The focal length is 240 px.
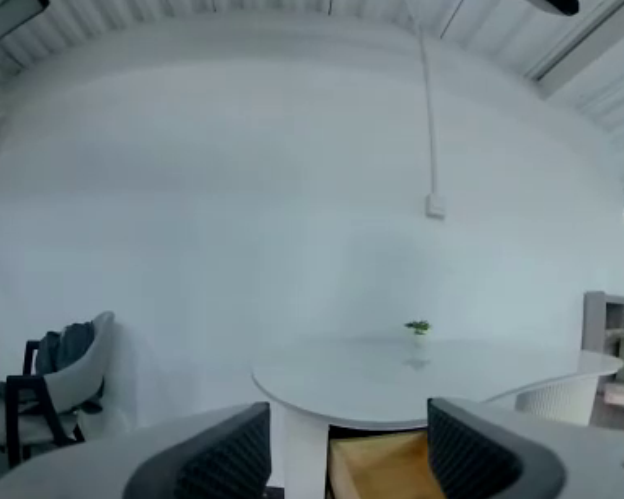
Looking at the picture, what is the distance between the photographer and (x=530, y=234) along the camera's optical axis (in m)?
0.964

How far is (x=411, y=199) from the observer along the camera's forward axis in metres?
0.972

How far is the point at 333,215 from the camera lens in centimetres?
94.9

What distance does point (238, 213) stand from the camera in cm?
94.4

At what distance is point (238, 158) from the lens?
988 mm

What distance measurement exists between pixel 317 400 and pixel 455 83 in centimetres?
162.4

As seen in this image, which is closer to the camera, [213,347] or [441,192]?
[213,347]

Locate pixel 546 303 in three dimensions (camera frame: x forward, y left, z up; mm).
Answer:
(899, -1192, -247)

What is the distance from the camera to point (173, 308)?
87.4cm

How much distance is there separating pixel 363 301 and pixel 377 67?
46.54 inches

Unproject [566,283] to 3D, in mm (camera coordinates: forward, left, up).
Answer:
(922, -1389, -151)

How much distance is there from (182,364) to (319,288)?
0.607 meters

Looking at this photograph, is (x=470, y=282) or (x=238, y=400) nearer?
(x=238, y=400)

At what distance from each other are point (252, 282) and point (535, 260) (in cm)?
134.1

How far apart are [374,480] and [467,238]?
0.977 metres

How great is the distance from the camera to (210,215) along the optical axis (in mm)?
941

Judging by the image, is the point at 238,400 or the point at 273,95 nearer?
the point at 238,400

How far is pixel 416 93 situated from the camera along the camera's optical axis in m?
1.086

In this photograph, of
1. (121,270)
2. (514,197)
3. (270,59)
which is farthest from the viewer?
(270,59)

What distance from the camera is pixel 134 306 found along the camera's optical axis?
87.2 cm

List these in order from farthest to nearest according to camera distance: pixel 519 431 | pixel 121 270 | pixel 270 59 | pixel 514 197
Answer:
pixel 270 59
pixel 514 197
pixel 121 270
pixel 519 431

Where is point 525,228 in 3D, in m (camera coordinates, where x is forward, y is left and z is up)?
(0.969, -1.066, 0.135)

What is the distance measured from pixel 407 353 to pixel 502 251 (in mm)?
701
